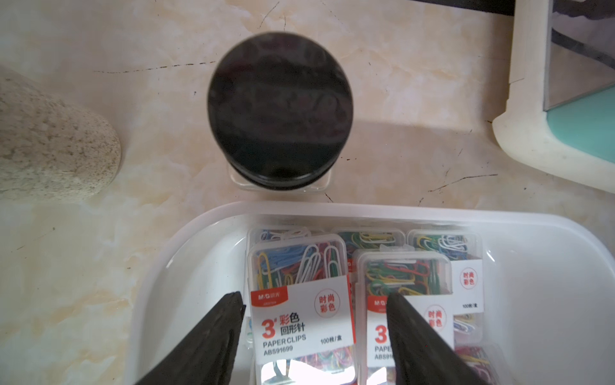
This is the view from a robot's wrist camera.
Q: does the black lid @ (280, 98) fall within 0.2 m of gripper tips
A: Yes.
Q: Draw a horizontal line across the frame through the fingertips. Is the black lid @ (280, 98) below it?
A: No.
